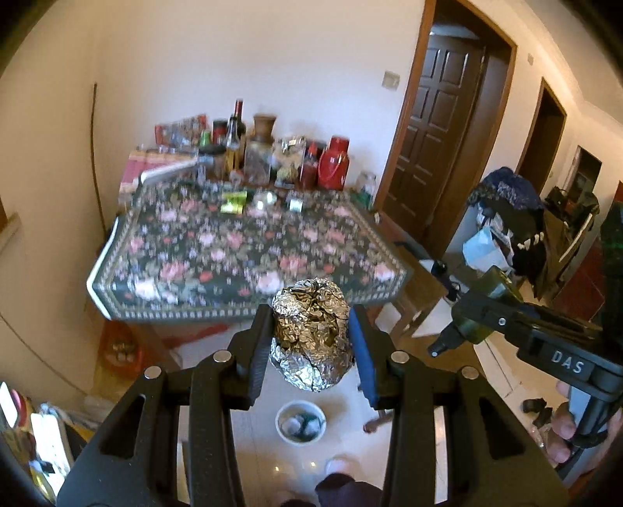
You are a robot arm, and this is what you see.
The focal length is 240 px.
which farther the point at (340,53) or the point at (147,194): The point at (340,53).
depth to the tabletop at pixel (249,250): 54cm.
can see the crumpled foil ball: Yes.
